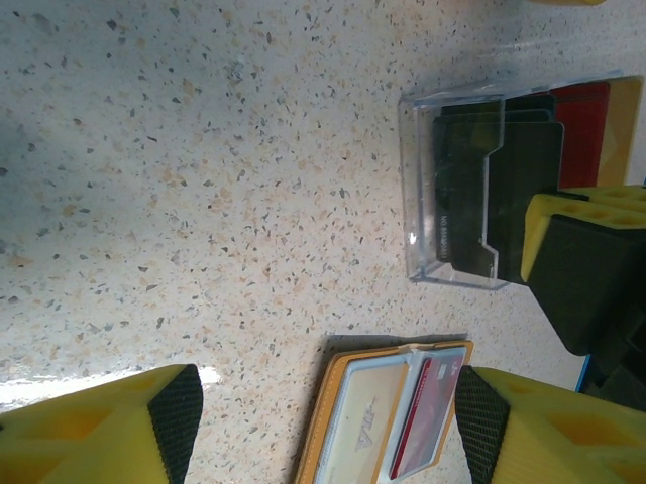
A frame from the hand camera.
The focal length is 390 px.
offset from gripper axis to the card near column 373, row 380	right by 2.6 centimetres, down by 9.7 centimetres
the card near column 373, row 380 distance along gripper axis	9.4 centimetres
